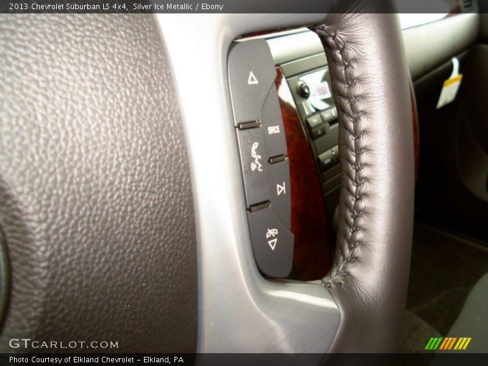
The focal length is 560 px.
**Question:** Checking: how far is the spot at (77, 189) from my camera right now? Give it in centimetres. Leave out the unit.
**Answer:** 27.2

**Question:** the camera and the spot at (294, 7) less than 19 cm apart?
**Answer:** no

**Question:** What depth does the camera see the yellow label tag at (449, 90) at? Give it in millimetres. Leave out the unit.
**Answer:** 894

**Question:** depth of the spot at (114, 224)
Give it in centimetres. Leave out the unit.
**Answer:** 28.4

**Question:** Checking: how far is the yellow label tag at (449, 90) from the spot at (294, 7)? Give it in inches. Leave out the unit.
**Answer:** 24.6

